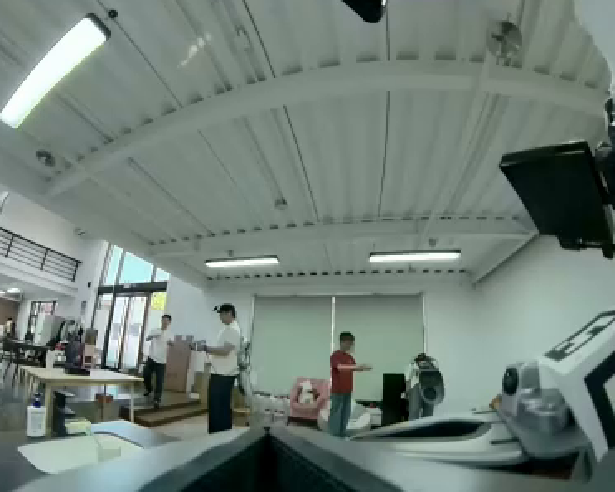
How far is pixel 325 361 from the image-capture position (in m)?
4.174

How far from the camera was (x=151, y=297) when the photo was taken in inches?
175.38

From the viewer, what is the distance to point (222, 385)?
233.9 cm

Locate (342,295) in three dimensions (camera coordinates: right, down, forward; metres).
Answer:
(0.667, 0.914, 4.670)

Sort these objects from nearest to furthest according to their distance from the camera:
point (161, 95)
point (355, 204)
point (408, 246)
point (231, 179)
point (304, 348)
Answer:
point (161, 95) → point (231, 179) → point (355, 204) → point (408, 246) → point (304, 348)

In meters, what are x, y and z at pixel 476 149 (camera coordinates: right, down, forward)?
(1.431, -0.865, 2.013)

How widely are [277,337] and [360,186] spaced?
314.9cm

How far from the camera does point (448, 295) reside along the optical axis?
4.374 m

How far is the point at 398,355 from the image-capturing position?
13.501 ft

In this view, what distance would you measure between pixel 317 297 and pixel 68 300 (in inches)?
207.41

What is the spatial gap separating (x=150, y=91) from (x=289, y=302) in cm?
396.2

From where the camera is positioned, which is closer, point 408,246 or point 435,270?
point 408,246

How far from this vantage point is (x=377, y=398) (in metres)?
3.824

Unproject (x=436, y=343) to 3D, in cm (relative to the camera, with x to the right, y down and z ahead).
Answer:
(234.1, 160.8, 404.5)

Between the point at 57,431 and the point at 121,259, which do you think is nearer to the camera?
the point at 57,431

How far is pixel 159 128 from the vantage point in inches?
64.31

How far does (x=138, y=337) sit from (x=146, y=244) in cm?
206.3

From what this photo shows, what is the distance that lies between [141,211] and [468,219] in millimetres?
3837

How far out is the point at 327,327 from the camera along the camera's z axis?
14.575 feet

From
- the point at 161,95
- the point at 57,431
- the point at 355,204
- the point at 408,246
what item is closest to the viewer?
the point at 57,431

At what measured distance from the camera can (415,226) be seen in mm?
2956

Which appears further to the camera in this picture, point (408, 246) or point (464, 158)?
point (408, 246)

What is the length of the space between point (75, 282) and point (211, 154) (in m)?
4.377
